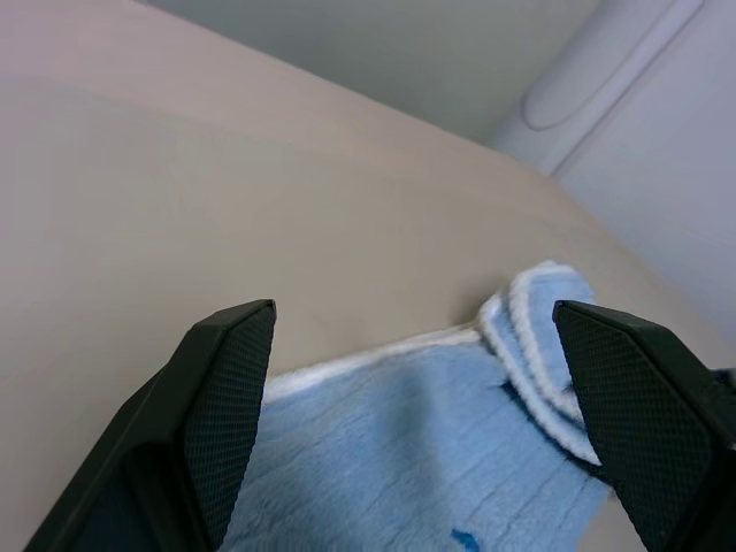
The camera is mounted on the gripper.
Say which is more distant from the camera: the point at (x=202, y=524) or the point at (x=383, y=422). The point at (x=383, y=422).
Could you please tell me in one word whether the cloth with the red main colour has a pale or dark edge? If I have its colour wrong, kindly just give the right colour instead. Blue
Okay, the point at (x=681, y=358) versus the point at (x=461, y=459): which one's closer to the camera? The point at (x=681, y=358).
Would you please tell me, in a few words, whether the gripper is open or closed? The gripper is open.
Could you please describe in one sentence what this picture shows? A gripper's two black, textured fingers are positioned over a light blue cloth with white edges, which lies partly folded on a pale, plain surface.
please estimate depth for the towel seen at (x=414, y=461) About 158 mm.
